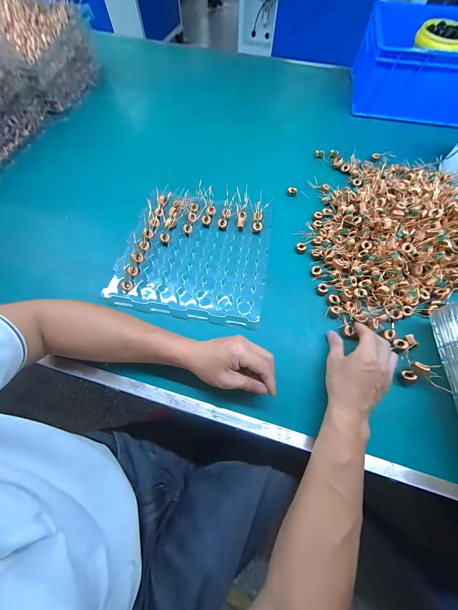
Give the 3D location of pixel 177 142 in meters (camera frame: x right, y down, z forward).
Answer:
(-0.280, -0.888, 1.127)

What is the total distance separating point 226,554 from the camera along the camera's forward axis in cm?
30.2

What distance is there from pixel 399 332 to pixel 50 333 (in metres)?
0.571

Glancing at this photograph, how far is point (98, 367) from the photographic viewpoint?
335 mm

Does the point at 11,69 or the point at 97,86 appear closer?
the point at 11,69

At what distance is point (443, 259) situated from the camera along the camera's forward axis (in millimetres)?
379

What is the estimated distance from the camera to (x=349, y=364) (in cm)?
29.5

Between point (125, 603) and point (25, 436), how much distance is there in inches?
9.72

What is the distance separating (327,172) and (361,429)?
1.978ft

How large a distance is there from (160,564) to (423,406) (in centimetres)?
45.8

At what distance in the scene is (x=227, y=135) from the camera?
109.2cm

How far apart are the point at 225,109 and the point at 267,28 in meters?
1.502

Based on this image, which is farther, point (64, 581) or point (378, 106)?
point (378, 106)

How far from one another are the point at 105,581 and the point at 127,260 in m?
0.453

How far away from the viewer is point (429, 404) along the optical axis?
324 mm

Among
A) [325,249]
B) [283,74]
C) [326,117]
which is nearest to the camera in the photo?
[325,249]

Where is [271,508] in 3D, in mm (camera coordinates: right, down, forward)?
(67, 322, 327)

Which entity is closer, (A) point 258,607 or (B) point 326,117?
(A) point 258,607

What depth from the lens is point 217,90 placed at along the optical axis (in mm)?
912

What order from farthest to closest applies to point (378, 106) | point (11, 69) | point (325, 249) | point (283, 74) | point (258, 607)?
point (283, 74)
point (378, 106)
point (11, 69)
point (325, 249)
point (258, 607)

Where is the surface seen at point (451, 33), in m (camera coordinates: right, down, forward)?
(0.581, -0.709, 0.539)

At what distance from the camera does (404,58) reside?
513mm

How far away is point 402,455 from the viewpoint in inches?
11.59
